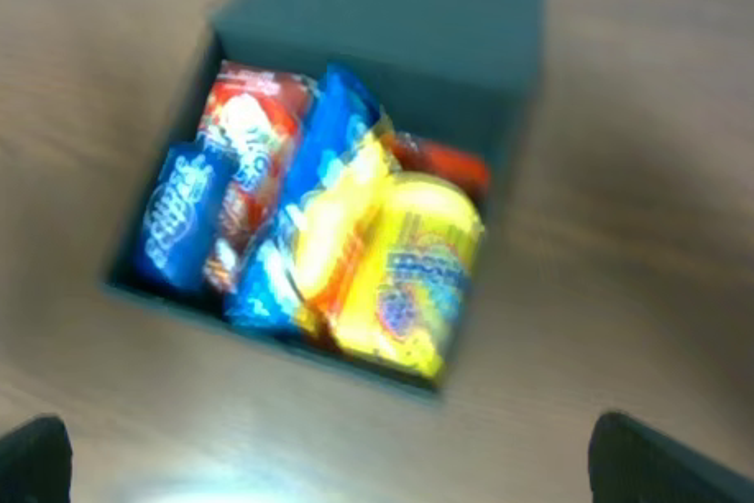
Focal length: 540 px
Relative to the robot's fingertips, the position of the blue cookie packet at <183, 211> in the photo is higher.
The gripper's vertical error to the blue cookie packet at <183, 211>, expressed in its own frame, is 3.0 centimetres down.
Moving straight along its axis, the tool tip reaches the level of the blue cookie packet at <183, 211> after 21.6 centimetres.
